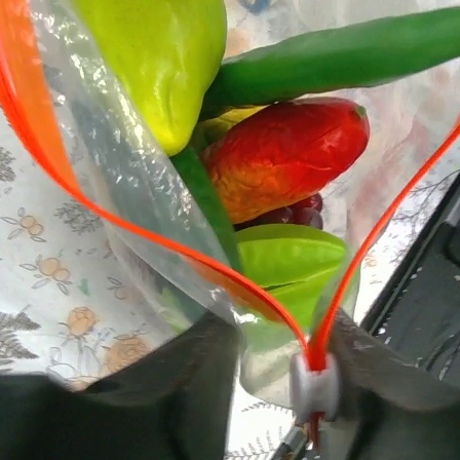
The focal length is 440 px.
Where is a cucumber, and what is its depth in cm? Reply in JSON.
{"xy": [367, 53], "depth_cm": 14.4}
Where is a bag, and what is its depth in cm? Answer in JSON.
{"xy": [128, 171], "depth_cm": 12.4}
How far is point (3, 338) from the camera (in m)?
0.275
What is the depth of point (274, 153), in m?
0.183
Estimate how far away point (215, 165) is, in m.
0.201
